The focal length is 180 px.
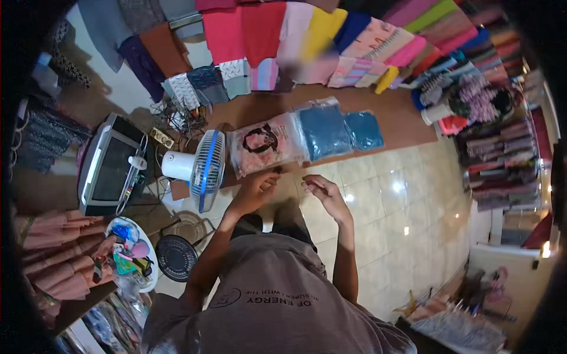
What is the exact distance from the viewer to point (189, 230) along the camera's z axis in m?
1.25

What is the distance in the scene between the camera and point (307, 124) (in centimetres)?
100.6

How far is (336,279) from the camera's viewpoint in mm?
405

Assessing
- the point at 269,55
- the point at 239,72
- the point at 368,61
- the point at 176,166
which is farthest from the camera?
the point at 368,61

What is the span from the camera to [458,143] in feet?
6.31

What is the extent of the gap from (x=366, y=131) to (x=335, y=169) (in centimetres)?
46.3

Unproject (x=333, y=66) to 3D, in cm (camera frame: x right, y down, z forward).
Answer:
(26.1, -66.3, 84.9)

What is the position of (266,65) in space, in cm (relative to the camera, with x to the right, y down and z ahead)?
(-10.6, -57.6, 74.7)

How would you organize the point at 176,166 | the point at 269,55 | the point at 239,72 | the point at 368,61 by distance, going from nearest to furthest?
1. the point at 176,166
2. the point at 269,55
3. the point at 239,72
4. the point at 368,61

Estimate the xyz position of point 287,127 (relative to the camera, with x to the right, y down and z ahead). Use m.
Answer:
(-0.001, -0.320, 0.988)

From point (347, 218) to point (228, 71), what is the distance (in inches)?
31.51

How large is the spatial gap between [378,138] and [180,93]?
50.32 inches

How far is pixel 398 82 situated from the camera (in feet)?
3.40

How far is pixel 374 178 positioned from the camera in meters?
1.56

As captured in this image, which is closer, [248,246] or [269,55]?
[248,246]

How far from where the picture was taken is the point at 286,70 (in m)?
0.83

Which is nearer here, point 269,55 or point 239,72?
point 269,55

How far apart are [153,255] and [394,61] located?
5.901 feet

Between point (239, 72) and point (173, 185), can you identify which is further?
point (173, 185)

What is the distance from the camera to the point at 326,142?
1009 mm

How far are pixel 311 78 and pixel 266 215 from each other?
131.1 centimetres

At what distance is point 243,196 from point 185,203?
41.36 inches

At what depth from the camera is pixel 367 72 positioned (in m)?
0.94
